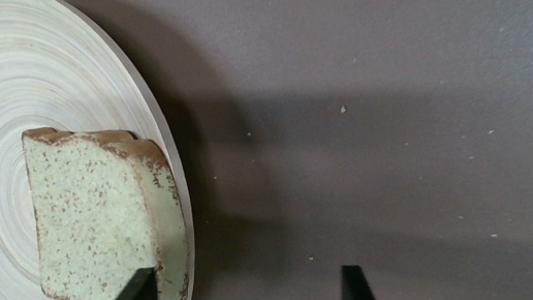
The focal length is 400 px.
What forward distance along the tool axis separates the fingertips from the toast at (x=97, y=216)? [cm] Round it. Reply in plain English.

The approach-axis offset between the TCP and the toast at (x=97, y=216) is 6 centimetres.

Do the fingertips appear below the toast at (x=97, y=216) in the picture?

Yes.

